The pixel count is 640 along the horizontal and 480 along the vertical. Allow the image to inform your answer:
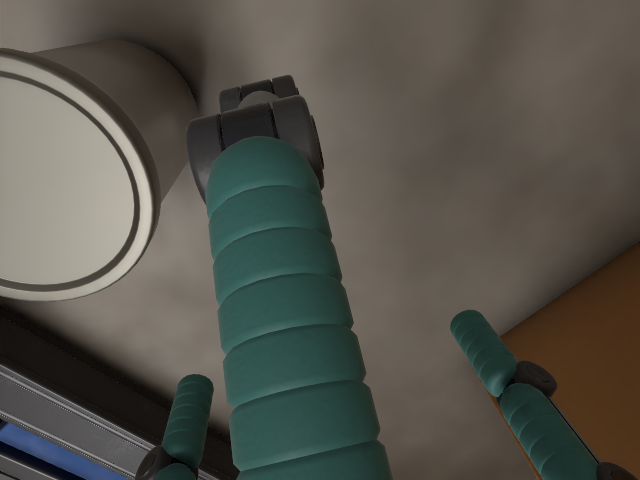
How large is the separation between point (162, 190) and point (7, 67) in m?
0.064

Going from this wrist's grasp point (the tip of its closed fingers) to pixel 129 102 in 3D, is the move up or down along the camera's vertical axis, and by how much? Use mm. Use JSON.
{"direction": "up", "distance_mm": 69}

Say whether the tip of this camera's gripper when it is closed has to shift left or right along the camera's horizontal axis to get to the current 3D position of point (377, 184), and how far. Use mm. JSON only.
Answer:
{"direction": "right", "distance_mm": 40}

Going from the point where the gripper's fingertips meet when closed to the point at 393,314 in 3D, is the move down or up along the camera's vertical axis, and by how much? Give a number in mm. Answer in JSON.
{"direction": "down", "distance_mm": 37}

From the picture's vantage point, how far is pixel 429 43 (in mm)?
240

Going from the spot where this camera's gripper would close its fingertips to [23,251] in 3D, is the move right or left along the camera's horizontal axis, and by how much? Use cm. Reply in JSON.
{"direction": "left", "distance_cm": 9.9}

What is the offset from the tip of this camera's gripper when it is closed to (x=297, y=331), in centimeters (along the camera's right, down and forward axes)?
(0.0, -1.0, -13.1)

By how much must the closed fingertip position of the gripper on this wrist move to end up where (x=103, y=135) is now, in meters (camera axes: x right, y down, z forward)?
(-0.065, -0.052, -0.044)

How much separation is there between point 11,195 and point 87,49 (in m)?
0.075

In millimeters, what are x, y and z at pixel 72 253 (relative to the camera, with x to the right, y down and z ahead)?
(-86, 5, 148)

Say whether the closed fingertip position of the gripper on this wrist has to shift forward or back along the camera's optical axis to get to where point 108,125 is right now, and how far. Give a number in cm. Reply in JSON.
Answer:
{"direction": "back", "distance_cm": 4.7}

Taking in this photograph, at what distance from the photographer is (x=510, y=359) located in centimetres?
15.9

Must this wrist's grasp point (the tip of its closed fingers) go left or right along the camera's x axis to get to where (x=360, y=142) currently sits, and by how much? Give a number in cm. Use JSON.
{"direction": "right", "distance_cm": 2.7}

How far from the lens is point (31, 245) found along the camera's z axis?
5.70 inches

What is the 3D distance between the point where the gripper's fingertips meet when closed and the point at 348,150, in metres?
0.118

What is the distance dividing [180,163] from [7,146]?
7.9cm

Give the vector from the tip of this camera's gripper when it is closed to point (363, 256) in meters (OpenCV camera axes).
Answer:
(0.033, -0.008, 0.125)

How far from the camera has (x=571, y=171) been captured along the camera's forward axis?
0.286 meters

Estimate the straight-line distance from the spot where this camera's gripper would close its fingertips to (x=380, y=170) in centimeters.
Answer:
12.3

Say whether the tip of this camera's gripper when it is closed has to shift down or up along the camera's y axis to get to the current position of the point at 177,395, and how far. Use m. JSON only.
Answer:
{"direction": "down", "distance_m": 0.045}
